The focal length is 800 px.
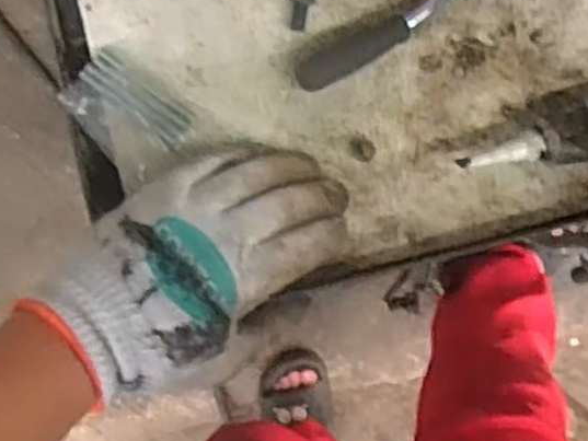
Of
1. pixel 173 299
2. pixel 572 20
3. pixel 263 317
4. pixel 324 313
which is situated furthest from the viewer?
pixel 324 313

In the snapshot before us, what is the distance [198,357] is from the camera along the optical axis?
40.7 cm

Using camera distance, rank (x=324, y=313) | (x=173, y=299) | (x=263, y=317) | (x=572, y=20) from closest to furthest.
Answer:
1. (x=173, y=299)
2. (x=263, y=317)
3. (x=572, y=20)
4. (x=324, y=313)

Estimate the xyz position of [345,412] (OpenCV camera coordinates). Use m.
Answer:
(0.086, 0.319, 1.342)

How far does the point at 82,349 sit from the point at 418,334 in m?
1.012

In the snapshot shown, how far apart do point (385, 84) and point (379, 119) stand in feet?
0.070

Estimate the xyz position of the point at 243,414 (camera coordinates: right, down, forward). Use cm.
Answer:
(-8.2, 31.6, 131.8)

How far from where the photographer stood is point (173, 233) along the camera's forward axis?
0.404 metres

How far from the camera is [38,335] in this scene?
0.402 meters

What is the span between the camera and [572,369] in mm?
1379

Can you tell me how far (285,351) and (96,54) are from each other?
900mm

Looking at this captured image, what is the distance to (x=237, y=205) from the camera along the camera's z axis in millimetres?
419

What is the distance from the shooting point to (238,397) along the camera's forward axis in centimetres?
131.7

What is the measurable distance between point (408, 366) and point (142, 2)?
1004 millimetres

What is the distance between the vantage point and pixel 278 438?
1.118m

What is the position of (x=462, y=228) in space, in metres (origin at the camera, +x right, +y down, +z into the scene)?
(0.100, 0.004, 0.471)

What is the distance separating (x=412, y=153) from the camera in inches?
18.53

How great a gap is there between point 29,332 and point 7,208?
1.000m

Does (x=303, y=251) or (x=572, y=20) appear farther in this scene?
(x=572, y=20)

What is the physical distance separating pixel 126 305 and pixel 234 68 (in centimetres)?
15.6

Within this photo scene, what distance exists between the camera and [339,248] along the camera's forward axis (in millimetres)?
451

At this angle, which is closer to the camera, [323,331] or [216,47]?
[216,47]
